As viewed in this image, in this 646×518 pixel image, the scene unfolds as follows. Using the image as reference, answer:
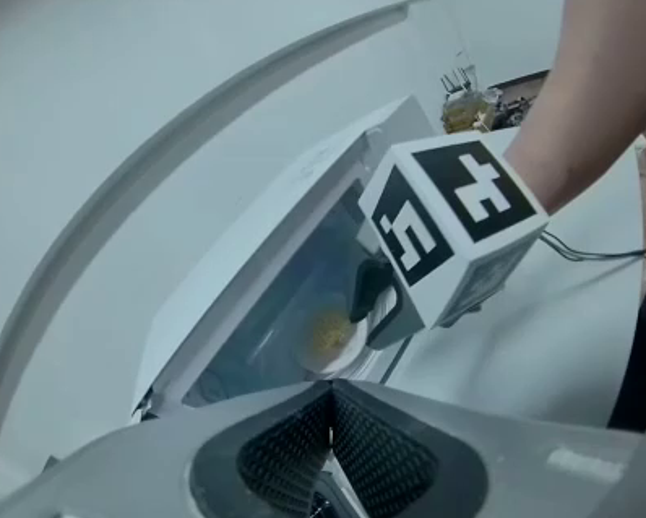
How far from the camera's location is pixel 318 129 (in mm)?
1487

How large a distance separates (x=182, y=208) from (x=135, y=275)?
0.41 meters

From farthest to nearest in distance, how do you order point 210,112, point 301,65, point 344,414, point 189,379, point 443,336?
point 301,65
point 210,112
point 443,336
point 189,379
point 344,414

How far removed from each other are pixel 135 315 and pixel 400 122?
4.532 feet

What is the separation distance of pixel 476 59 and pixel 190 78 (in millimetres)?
3266

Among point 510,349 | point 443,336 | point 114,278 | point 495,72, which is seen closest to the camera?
point 510,349

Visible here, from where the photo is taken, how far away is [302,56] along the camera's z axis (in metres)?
1.36

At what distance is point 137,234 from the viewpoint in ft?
3.41

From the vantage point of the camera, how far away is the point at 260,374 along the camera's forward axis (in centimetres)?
42.2

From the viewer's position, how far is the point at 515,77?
2.08 metres

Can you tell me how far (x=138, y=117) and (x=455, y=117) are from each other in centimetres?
254.5

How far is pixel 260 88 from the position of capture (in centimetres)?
126.3

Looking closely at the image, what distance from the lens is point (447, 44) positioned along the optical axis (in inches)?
85.55

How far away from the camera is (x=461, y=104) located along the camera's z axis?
1978 mm

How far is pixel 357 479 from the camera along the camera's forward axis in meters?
0.08

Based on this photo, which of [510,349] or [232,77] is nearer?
[510,349]

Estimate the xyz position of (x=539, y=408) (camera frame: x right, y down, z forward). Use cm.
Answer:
(21.9, 15.3, 17.5)

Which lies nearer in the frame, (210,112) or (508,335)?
(508,335)

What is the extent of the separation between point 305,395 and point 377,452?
0.132 feet

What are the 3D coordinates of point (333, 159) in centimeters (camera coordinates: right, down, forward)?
(1.1, -10.4, 24.7)

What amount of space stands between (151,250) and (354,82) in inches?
68.70

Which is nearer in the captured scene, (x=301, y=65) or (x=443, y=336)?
(x=443, y=336)

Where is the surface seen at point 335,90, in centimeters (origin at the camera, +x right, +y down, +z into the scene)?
(7.7, -118.0, 151.8)
